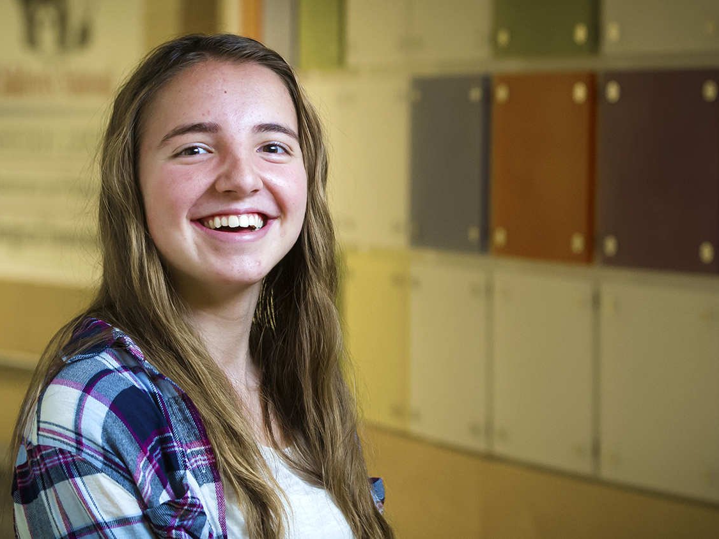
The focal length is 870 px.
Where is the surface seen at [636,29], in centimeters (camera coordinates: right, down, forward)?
(95, -83, 297)

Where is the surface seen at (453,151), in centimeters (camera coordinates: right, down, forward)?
(38, -48, 351)

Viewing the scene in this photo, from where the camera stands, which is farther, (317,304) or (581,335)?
(581,335)

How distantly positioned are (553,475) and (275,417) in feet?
7.05

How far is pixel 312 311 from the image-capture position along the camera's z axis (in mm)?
1507

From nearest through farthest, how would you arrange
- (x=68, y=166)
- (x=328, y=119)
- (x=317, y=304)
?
(x=317, y=304)
(x=328, y=119)
(x=68, y=166)

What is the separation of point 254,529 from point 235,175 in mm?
474

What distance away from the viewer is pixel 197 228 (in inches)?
47.7

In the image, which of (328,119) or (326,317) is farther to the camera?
(328,119)

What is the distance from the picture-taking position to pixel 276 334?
1.53 m

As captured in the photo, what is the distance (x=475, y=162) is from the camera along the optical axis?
11.4ft

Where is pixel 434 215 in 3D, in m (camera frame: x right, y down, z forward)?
(0.31, -0.22, 3.59)

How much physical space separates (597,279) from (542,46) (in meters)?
0.89

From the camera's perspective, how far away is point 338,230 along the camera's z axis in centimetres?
396

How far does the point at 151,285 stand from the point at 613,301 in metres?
2.24

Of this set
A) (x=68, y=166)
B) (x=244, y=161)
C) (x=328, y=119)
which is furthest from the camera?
(x=68, y=166)

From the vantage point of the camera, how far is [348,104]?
388cm

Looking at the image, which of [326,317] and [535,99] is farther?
[535,99]

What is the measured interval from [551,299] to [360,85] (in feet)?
4.25

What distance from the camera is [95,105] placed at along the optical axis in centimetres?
475

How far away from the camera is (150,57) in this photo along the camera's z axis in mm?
1285

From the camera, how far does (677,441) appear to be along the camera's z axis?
2970 mm

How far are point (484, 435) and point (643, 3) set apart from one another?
1.74 metres
